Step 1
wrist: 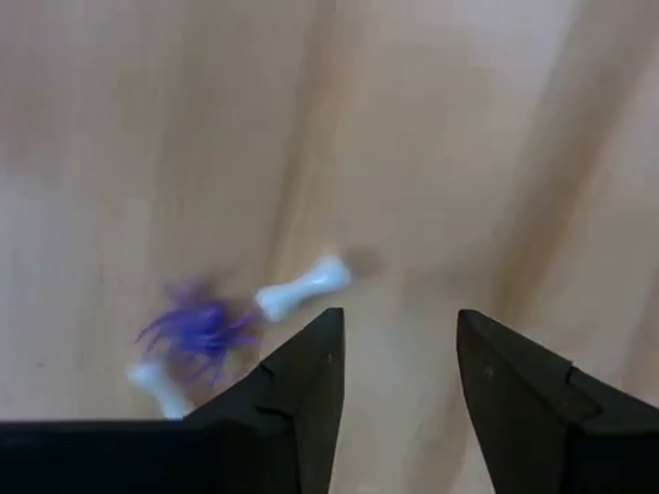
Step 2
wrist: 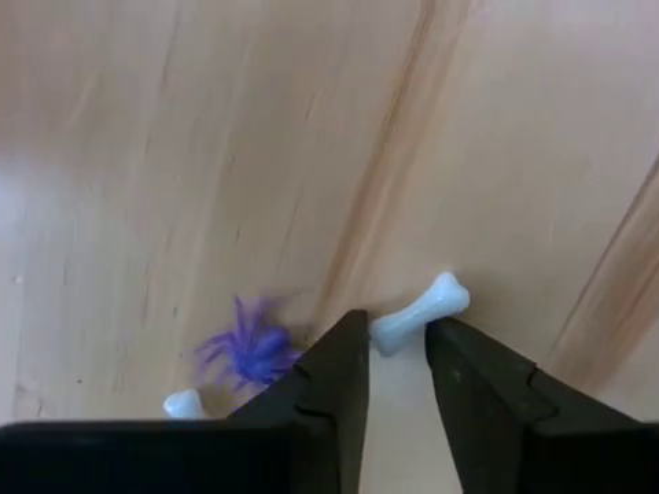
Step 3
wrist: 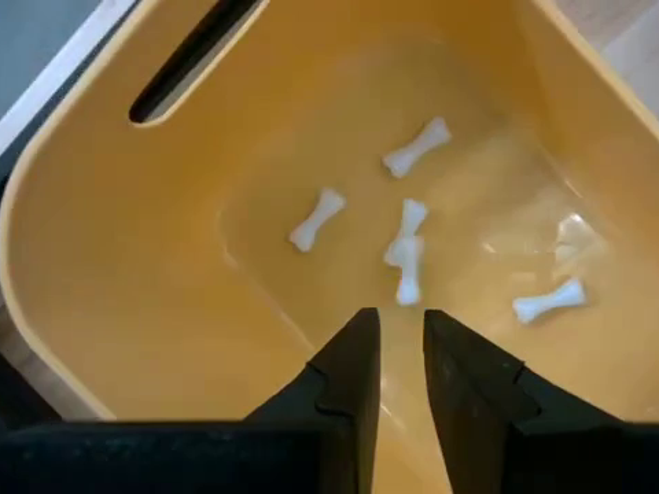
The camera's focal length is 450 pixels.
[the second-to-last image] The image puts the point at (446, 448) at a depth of 112 millimetres.
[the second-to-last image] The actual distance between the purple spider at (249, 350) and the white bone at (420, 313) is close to 44 millimetres.
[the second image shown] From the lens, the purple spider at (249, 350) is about 112 millimetres away.
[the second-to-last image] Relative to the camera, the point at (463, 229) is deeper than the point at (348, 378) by 24 millimetres.
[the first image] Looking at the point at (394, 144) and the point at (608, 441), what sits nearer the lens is the point at (608, 441).
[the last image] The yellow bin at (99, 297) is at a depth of 124 millimetres.
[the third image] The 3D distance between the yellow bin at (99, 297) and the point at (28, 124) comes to 101 millimetres.
